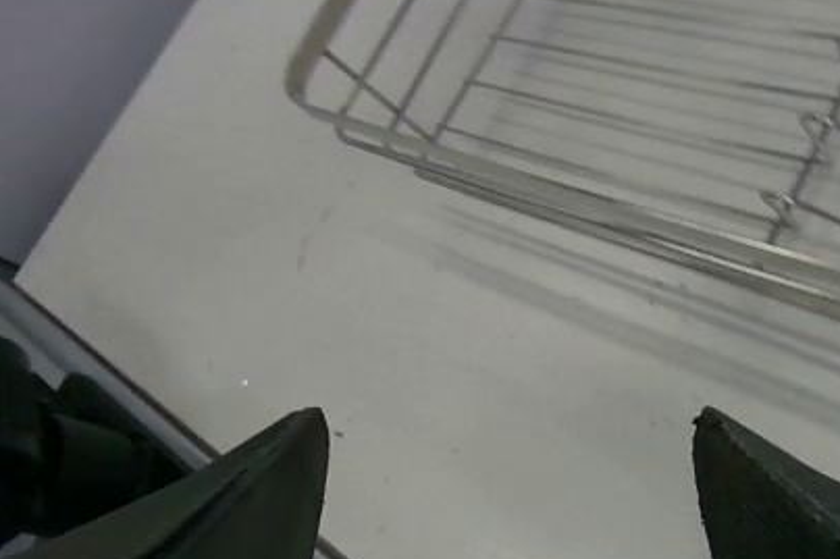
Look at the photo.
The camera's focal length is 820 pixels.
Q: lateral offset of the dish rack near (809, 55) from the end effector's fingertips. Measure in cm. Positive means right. 13.9
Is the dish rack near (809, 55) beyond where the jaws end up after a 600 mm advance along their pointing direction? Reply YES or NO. NO.
